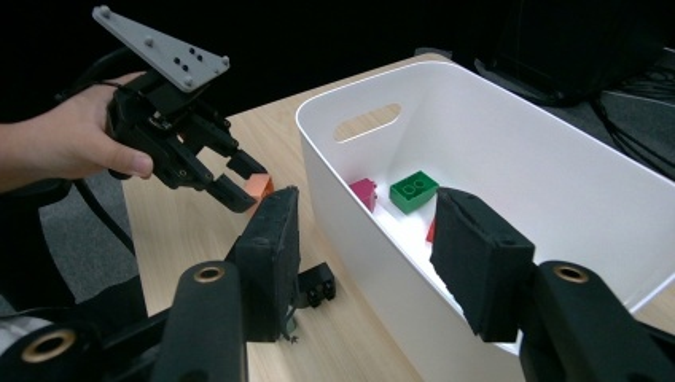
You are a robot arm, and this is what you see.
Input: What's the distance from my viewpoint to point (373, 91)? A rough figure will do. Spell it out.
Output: thirty-four centimetres
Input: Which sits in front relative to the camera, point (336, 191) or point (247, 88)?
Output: point (336, 191)
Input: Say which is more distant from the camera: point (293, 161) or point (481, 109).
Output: point (293, 161)
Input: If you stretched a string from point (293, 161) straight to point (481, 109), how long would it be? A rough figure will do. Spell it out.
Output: twenty-five centimetres
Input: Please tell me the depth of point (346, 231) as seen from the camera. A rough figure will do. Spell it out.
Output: twenty-eight centimetres
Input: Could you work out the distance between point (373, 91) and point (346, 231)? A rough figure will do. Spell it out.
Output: fifteen centimetres
